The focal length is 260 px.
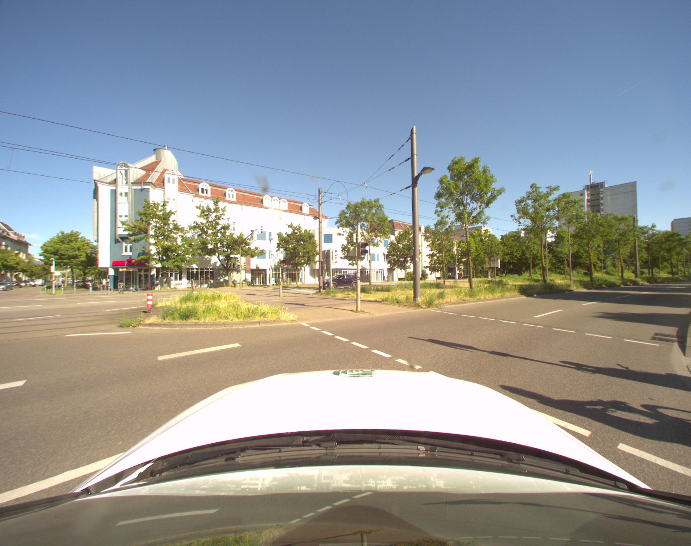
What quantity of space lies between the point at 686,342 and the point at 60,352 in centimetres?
1308

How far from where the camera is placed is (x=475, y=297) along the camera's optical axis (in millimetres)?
13913

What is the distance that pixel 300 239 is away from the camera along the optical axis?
3816 centimetres

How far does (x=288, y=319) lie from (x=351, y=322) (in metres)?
2.11

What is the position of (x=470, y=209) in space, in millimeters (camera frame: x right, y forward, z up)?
(7734, 16585, 3926)

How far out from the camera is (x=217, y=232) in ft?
116

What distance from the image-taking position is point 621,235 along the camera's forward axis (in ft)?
101

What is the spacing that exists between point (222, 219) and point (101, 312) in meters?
33.7

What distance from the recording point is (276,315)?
8.87 metres

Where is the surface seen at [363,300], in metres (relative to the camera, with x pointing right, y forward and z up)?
(0.72, 14.26, -1.60)

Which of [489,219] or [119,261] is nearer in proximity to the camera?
[489,219]

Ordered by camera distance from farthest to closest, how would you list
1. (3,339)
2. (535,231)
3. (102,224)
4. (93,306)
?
1. (102,224)
2. (535,231)
3. (93,306)
4. (3,339)

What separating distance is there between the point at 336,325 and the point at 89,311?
11913 mm

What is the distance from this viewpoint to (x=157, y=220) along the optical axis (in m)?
28.7

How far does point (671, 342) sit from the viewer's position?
5.91 metres

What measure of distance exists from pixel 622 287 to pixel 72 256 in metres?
73.2

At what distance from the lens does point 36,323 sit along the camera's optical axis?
8533 millimetres

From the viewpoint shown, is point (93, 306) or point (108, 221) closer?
point (93, 306)

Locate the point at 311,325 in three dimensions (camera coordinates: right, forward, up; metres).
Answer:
(-1.15, 7.71, -1.58)

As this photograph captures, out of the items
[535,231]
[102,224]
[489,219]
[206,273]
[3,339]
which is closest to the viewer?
[3,339]

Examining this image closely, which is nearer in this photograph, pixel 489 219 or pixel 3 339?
pixel 3 339

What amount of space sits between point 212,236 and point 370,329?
4089 cm

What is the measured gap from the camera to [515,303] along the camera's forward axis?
13.2 metres
